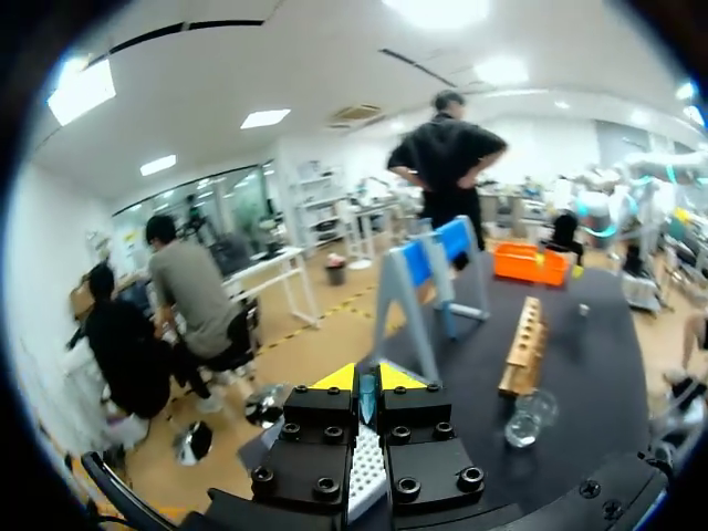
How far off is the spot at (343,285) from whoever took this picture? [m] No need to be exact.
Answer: 2.87 metres
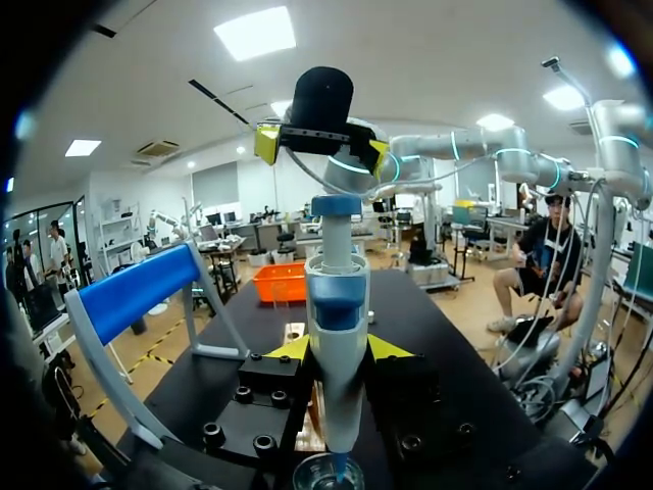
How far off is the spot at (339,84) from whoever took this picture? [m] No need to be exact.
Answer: 0.19 metres
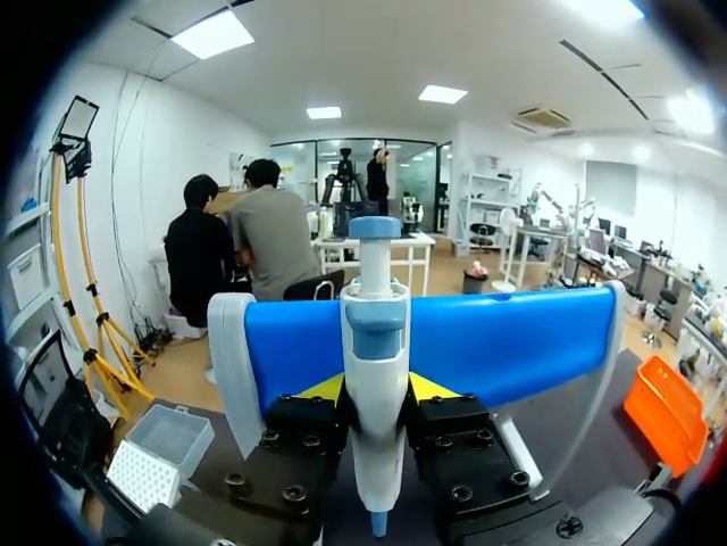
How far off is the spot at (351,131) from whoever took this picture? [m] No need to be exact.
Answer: 4.65 metres
